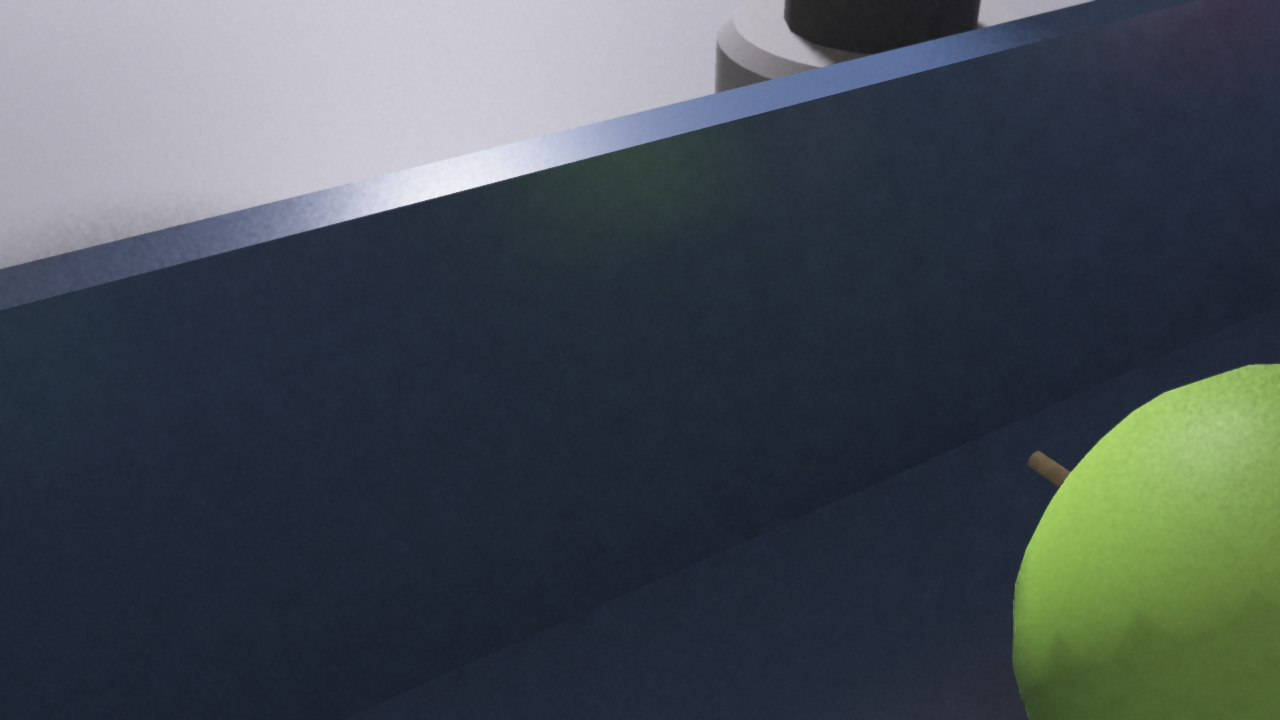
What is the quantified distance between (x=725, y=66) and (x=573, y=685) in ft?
0.582

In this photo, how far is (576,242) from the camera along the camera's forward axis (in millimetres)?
156

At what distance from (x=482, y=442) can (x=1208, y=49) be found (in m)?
0.136

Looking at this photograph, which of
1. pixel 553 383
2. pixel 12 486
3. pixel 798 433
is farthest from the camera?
pixel 798 433

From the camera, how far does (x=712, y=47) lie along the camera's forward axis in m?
0.401

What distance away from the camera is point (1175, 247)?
0.231 metres

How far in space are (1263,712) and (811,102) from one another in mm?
89

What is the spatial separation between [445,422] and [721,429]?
46mm

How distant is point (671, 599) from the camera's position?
19.2 cm

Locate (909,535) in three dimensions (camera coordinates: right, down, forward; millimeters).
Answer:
(43, 28, 204)

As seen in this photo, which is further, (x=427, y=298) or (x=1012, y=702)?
(x=1012, y=702)

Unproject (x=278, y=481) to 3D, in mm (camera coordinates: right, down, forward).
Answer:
(-42, 14, 149)

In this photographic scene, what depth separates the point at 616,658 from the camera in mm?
182

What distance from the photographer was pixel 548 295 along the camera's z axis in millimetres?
157

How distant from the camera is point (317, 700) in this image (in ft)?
0.552

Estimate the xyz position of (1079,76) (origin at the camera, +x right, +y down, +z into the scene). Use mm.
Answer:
(66, -43, 194)

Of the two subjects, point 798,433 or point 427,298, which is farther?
point 798,433

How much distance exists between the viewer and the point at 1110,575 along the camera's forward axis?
12.9cm

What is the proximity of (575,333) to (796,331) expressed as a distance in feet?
0.126

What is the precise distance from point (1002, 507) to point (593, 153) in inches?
3.90

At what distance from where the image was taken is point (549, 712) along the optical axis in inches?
6.83

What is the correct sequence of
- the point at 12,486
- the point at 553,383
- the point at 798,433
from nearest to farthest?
the point at 12,486
the point at 553,383
the point at 798,433
